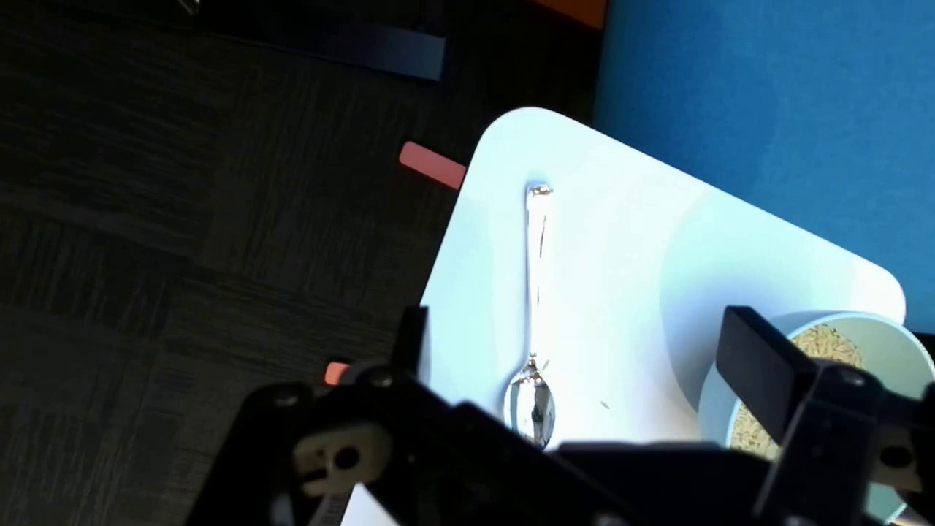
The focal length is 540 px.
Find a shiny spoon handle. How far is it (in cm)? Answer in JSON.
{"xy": [540, 198], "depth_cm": 34.1}
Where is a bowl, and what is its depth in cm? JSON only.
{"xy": [897, 360], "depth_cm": 34.2}
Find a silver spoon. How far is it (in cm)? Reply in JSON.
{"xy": [527, 400], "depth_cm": 35.8}
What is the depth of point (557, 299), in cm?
35.3
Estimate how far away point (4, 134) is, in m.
0.800
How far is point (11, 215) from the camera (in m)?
0.817
